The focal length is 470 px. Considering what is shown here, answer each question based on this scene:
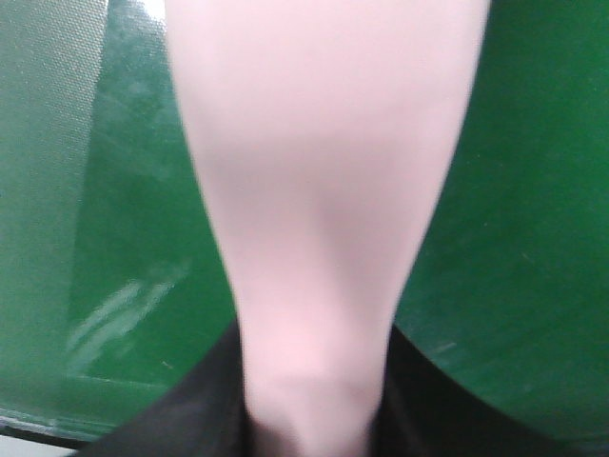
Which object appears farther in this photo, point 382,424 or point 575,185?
point 575,185

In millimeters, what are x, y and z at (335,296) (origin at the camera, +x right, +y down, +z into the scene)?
(5, 14, 78)

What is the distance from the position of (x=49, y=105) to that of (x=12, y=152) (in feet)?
0.088

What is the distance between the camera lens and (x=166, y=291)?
0.212 m

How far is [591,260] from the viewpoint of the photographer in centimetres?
19.3

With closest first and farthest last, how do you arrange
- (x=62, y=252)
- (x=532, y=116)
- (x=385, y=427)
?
(x=385, y=427), (x=532, y=116), (x=62, y=252)

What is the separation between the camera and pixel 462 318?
20.5 centimetres

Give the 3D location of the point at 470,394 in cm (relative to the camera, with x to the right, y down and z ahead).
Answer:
(2.6, 2.9, 7.6)

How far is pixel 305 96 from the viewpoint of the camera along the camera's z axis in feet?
0.238

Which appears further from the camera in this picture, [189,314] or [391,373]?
[189,314]

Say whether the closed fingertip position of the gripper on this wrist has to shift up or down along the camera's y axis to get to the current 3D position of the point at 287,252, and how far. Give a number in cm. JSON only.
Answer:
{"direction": "up", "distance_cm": 2.4}

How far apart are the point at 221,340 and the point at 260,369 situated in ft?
0.048

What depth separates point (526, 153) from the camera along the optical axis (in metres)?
0.182

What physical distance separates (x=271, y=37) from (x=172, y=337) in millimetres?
180

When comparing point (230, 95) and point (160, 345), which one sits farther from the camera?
point (160, 345)

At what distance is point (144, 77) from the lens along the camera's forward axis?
0.610 ft

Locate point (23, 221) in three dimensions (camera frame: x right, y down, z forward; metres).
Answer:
(-0.124, 0.004, 0.206)

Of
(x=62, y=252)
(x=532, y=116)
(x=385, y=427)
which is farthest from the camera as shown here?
(x=62, y=252)

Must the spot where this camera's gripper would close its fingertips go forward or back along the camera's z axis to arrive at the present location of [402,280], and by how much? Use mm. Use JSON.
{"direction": "back", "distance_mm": 35}

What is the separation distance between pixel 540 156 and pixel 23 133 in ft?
0.684

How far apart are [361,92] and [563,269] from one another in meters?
0.162

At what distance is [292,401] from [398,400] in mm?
17

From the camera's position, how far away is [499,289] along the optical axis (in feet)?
0.653

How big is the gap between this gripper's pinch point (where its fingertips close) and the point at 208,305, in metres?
0.103

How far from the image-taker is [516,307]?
201 mm

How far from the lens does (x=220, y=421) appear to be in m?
0.066

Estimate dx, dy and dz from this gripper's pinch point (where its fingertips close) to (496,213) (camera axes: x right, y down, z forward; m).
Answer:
(0.076, -0.030, 0.069)
